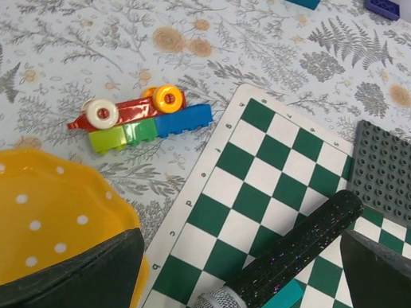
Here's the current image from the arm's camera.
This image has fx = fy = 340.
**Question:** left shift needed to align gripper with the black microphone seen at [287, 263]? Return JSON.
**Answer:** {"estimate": false}

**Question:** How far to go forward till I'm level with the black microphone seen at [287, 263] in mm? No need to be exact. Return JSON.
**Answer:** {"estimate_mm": 82}

